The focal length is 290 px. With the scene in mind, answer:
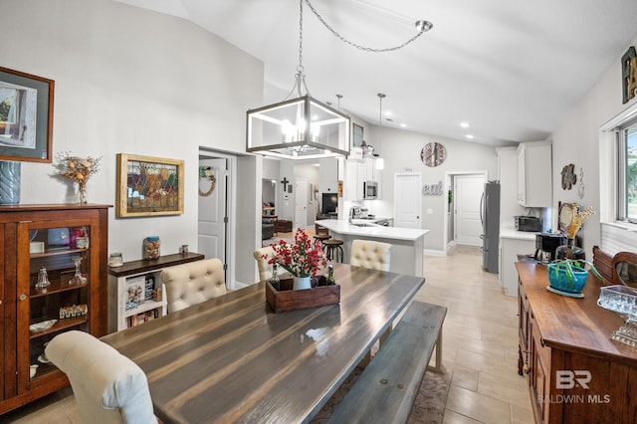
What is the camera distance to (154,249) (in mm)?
3070

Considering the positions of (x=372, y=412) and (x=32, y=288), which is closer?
(x=372, y=412)

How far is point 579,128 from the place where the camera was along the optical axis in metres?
2.92

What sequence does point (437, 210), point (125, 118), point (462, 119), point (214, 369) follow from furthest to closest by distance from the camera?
point (437, 210) → point (462, 119) → point (125, 118) → point (214, 369)

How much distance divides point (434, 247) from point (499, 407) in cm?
559

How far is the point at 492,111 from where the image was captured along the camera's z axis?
392 cm

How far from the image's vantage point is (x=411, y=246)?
13.4 ft

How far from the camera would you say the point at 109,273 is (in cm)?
267

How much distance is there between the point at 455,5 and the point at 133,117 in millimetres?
2975

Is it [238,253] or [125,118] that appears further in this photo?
[238,253]

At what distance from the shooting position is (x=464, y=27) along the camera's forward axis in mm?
2127

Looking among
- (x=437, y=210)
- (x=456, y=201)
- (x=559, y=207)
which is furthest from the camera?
(x=456, y=201)

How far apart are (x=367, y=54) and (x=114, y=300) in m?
3.52

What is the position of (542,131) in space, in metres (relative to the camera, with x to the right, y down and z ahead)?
(3.46, -1.23, 4.48)

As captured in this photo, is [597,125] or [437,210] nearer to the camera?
[597,125]

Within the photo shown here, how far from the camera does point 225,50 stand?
3.80 metres

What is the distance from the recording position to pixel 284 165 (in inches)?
465

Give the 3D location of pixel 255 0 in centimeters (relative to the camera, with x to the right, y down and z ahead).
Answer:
(-61, -205, 281)

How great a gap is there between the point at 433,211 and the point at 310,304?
250 inches

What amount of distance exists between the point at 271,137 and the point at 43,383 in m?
6.88

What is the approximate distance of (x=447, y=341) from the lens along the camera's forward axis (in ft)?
9.75

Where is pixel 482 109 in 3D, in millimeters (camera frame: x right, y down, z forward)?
(2222, -1384, 3945)

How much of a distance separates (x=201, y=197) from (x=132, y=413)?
4113mm
